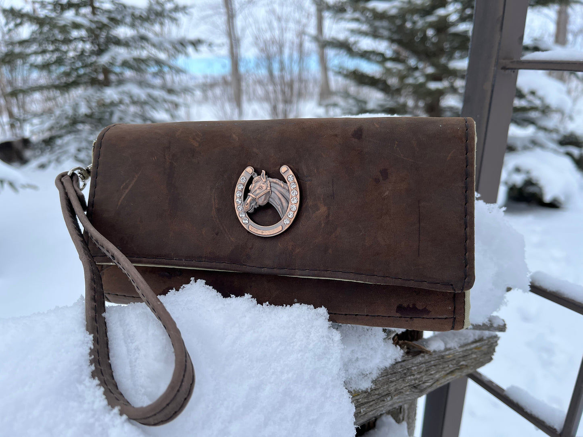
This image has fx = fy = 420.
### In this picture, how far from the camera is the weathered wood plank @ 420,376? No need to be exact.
26 centimeters

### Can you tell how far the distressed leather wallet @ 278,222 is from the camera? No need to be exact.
23 centimeters

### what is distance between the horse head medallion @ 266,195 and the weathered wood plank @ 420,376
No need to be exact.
15 centimeters

